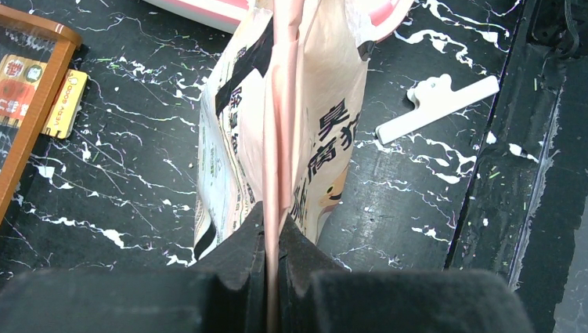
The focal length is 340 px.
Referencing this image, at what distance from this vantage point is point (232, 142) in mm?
162

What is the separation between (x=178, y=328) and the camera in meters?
0.029

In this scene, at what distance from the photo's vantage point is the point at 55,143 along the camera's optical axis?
0.370m

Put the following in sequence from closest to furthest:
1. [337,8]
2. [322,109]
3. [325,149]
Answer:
[337,8]
[322,109]
[325,149]

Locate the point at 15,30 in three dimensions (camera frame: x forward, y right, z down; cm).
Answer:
(38.4, -33.2, -16.2)

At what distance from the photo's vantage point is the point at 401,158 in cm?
38.2

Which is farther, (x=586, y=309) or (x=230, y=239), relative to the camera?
(x=586, y=309)

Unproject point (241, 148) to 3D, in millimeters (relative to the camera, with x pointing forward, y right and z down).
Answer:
(152, -24, -8)

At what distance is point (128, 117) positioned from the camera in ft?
1.241

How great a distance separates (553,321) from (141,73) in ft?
1.723

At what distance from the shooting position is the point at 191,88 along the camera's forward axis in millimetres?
386

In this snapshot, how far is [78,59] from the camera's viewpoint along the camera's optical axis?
387 millimetres

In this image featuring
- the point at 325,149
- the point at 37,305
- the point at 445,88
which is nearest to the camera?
the point at 37,305

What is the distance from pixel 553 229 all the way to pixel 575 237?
0.084 feet

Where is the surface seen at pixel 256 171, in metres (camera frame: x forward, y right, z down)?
(0.139, -0.016, 0.002)

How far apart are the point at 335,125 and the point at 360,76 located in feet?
0.089

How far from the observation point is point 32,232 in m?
0.354

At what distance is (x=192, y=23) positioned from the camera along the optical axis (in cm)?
39.9

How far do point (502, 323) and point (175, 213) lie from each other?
0.367 meters

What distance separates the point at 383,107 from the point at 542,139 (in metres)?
0.183

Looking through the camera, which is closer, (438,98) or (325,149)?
(325,149)

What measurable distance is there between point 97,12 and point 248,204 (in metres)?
0.384

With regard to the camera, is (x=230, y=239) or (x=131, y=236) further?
(x=131, y=236)
